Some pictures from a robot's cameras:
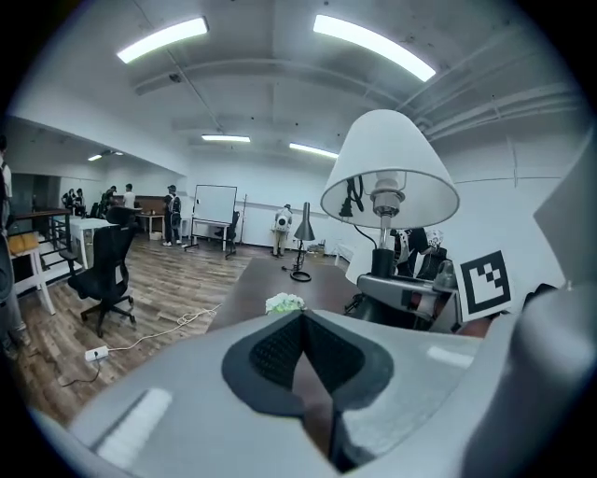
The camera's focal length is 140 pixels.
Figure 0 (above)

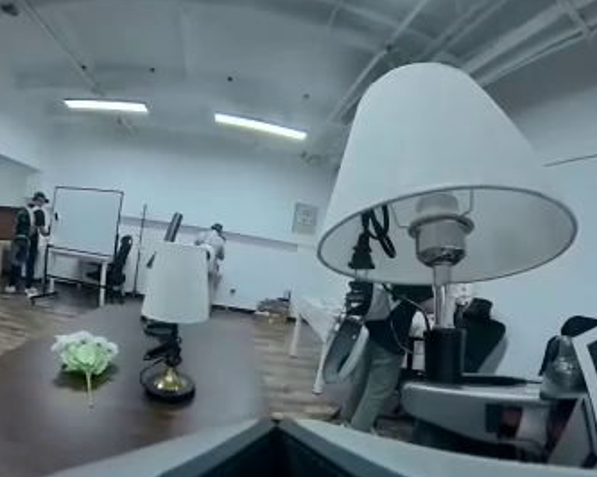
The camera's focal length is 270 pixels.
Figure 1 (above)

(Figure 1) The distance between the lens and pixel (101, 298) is three hundred twenty-six centimetres.
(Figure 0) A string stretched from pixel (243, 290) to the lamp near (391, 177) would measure seventy-one centimetres.
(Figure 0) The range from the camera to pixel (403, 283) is fifteen centimetres.
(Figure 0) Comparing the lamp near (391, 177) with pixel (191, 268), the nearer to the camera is the lamp near (391, 177).
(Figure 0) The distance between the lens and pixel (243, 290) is sixty-four centimetres.
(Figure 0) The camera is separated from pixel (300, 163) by four hundred centimetres.
